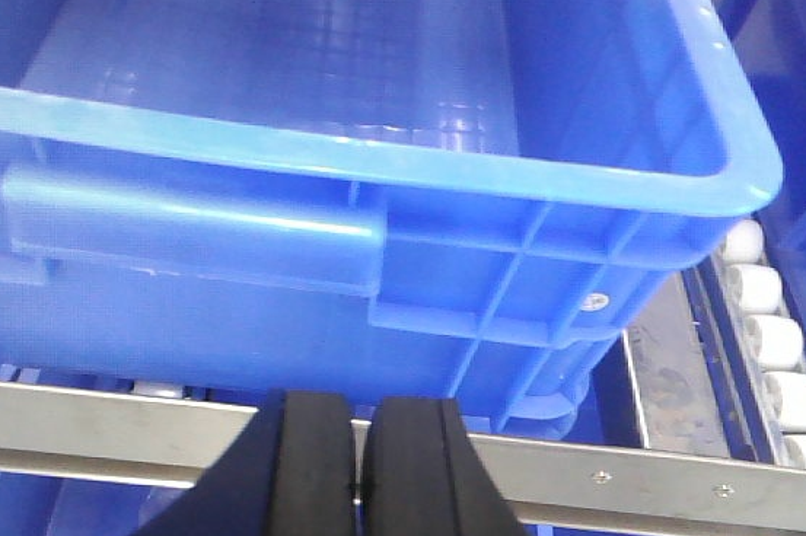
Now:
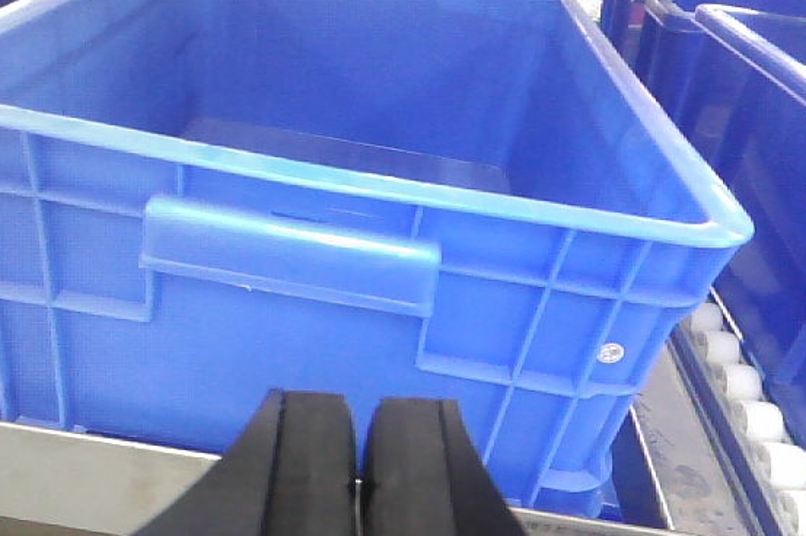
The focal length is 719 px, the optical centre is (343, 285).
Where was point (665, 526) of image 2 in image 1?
[640, 442]
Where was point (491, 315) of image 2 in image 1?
[453, 273]
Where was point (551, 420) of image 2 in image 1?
[523, 359]
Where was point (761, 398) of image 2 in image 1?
[761, 260]
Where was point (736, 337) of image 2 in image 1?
hidden
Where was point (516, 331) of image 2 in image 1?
[483, 287]
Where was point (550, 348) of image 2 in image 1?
[522, 301]
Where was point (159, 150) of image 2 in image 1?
[0, 118]
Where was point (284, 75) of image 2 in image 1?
out of view
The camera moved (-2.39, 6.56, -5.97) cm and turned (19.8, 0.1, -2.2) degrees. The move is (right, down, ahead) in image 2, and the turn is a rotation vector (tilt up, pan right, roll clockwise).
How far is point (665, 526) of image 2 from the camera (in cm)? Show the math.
In image 1: (640, 442)
Lens distortion: small
Corrected for the turn = (640, 442) rotated by (-19.8, -0.1, 2.2) degrees = (672, 750)
Disparity in y = 750 - 526 = 224 px
Pixels from centre = 750 - 285 = 465 px
Depth = (focal length * move down - pixels from centre * move ahead) / disparity = (719 * 6.56 - 465 * (-5.97)) / 224 = (4716.64 - (-2776.05)) / 224 = 7492.69 / 224 = 33.4 cm
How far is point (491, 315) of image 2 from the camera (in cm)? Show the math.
In image 1: (453, 273)
Lens distortion: small
Corrected for the turn = (453, 273) rotated by (-19.8, -0.1, 2.2) degrees = (453, 535)
Disparity in y = 535 - 315 = 220 px
Pixels from centre = 535 - 285 = 250 px
Depth = (focal length * move down - pixels from centre * move ahead) / disparity = (719 * 6.56 - 250 * (-5.97)) / 220 = (4716.64 - (-1492.5)) / 220 = 6209.14 / 220 = 28.2 cm
